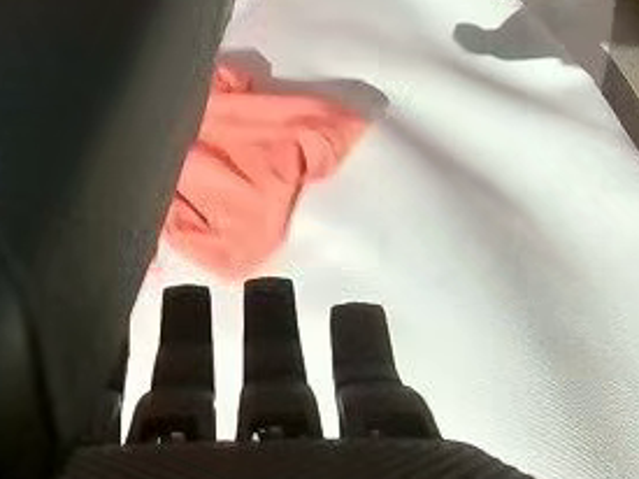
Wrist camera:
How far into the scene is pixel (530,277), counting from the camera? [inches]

roughly 17.2 in

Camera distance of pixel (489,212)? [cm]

roughly 45.8 cm

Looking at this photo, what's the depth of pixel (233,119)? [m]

roughly 0.490 m

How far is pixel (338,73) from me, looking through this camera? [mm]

roughly 522 mm

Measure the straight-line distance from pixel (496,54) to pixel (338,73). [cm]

roughly 10.5 cm

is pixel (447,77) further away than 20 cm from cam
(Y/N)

Y

